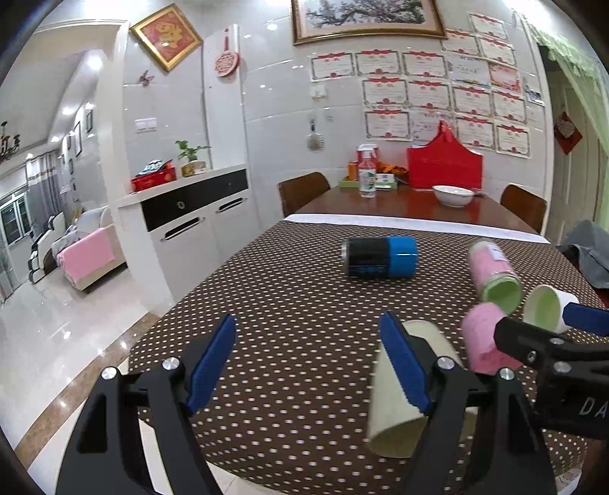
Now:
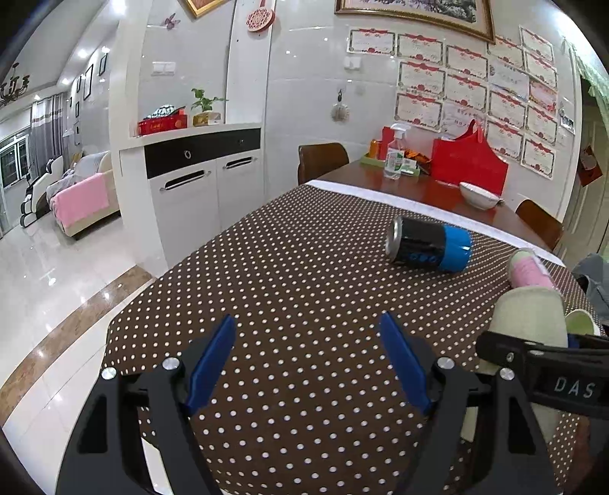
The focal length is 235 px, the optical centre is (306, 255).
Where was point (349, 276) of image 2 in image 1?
[313, 299]
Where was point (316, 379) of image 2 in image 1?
[275, 372]
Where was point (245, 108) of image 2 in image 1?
[228, 152]
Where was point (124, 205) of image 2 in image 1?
[130, 258]
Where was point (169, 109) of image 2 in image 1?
[158, 164]
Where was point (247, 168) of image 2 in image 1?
[238, 209]
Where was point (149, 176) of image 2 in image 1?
[149, 229]
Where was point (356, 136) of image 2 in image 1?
[334, 162]
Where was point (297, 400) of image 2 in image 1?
[260, 387]
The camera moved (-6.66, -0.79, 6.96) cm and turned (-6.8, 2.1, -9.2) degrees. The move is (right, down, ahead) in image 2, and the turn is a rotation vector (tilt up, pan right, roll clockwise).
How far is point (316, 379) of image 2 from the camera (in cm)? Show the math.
Match in image 1: (275, 372)
Lens distortion: too large to triangulate
Depth by eye ≈ 16.5 cm
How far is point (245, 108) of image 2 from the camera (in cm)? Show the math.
Match in image 1: (228, 152)
Lens distortion: too large to triangulate
Depth by eye ≈ 138.8 cm
